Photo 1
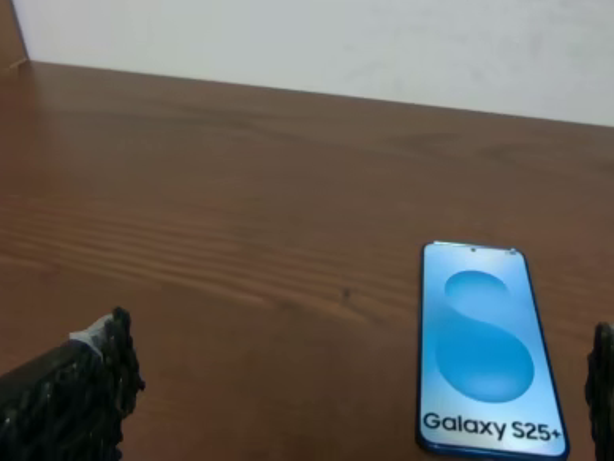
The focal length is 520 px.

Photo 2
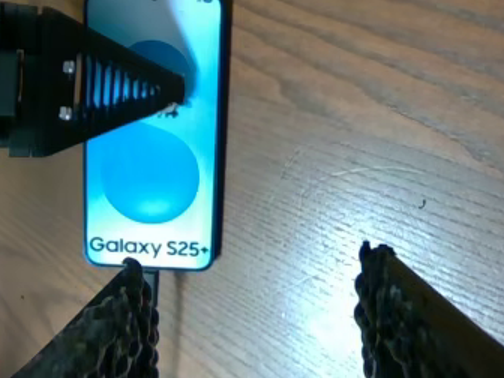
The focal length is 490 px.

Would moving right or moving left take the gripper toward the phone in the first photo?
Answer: right
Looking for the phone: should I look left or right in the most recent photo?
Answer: left
